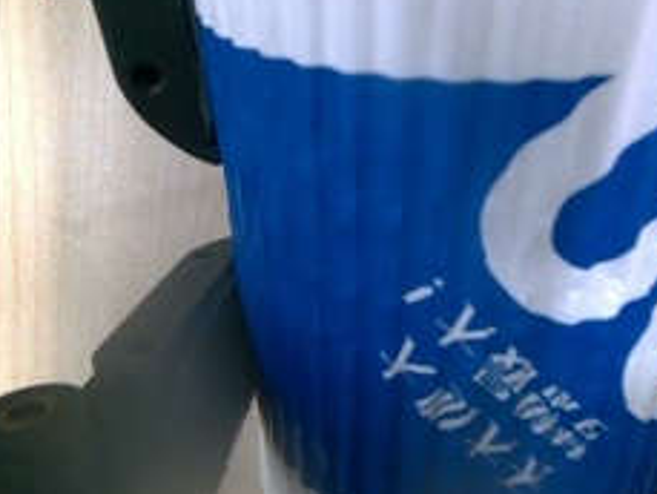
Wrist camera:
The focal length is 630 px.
(1) Would the spot at pixel (311, 481) be more than 20 centimetres from the camera in this shot? Answer in JSON.
Solution: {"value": false}
(2) How far does the camera sit from the spot at pixel (202, 228)? (in cm) Answer in JSON.
Solution: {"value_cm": 18.3}
(3) Tell me: the spot at pixel (296, 33) or the spot at pixel (285, 435), which is nearer the camera? Answer in JSON.
Solution: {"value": "spot at pixel (296, 33)"}
(4) Depth reading at the spot at pixel (635, 489)? (in cm) Answer in JSON.
Solution: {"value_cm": 6.7}
